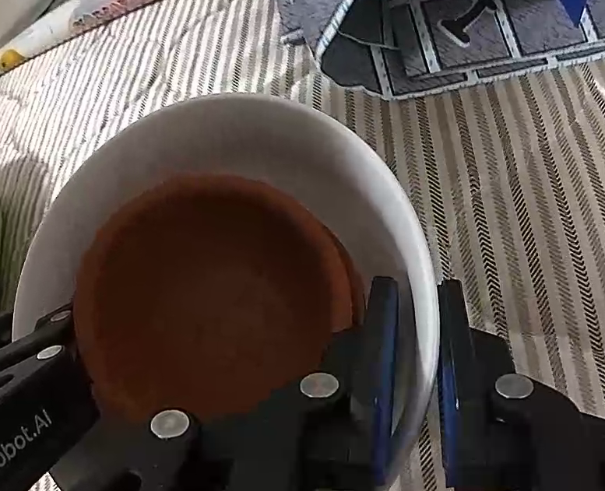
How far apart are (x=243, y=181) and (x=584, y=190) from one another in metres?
0.127

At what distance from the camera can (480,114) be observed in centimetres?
18.7

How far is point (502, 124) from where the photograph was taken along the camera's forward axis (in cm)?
18.2

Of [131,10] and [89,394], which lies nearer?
[89,394]

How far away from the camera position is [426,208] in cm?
18.2

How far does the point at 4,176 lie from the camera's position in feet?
0.990

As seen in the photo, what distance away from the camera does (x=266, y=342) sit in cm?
12.6

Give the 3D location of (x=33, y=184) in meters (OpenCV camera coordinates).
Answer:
(-0.181, -0.032, 0.282)

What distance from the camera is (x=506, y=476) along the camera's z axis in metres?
0.066

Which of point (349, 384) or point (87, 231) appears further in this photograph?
point (87, 231)

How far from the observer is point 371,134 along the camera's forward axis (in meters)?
0.203

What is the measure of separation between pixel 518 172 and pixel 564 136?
0.087 feet

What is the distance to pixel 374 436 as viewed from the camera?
75 mm

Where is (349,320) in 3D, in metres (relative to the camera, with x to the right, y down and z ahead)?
(0.011, 0.018, 0.112)

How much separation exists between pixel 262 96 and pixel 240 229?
36mm

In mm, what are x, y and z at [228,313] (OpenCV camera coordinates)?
(-20, 19, 129)

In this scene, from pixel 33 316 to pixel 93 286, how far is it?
0.105 ft

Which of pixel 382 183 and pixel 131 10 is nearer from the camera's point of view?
pixel 382 183

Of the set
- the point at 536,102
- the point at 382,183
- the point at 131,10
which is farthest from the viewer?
the point at 131,10

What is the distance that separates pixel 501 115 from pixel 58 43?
357mm

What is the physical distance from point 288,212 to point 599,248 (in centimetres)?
11.3

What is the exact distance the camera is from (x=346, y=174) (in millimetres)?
120

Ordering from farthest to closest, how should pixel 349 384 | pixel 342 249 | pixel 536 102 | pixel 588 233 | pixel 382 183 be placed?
pixel 536 102 → pixel 588 233 → pixel 342 249 → pixel 382 183 → pixel 349 384
